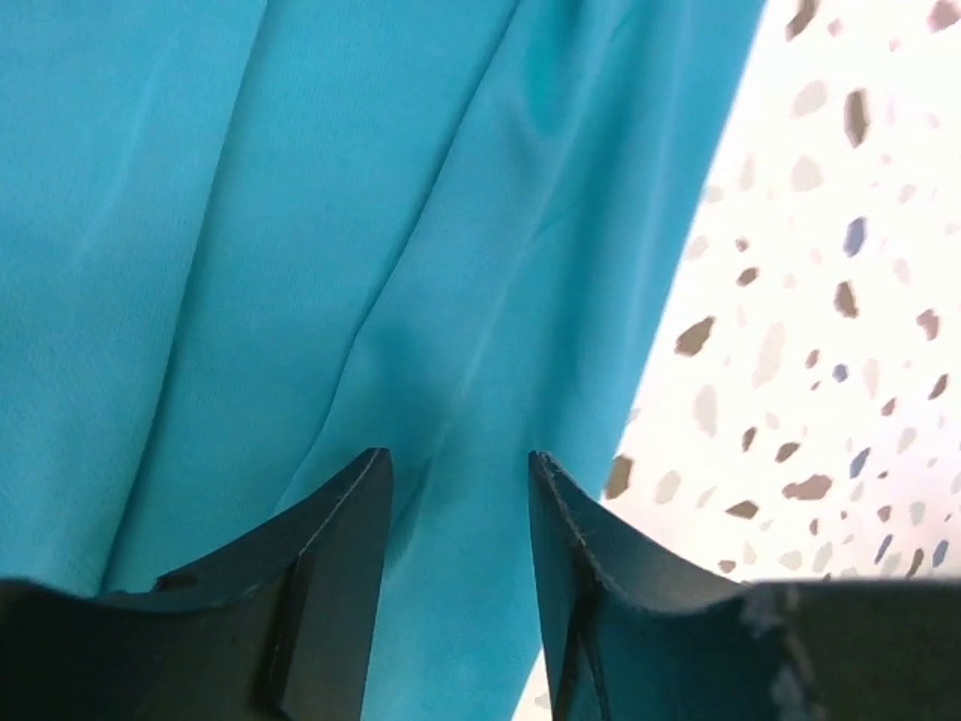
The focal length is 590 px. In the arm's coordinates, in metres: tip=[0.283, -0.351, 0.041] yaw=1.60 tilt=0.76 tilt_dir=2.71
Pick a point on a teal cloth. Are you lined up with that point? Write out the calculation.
Teal cloth: at (308, 232)
Where the gripper would land, going straight down: (430, 438)
Offset right in the image ≈ -0.031 m
Offset up in the image ≈ 0.057 m
Image right, in the arm's axes = (cos(yaw), sin(yaw)) = (cos(1.60), sin(1.60)) = (-0.029, 1.000)
Image up, in the arm's axes = (-sin(yaw), cos(yaw)) = (-1.000, -0.029)
Move = offset right × image right + offset up × image up = -0.031 × (-0.029, 1.000) + 0.057 × (-1.000, -0.029) = (-0.056, -0.033) m
Goal = tip + move = (0.283, -0.351) + (-0.056, -0.033) = (0.227, -0.384) m
Distance to move = √((-0.056)² + (-0.033)²) = 0.065 m
Lined up (within 0.02 m)? 0.065 ≥ 0.02, so no
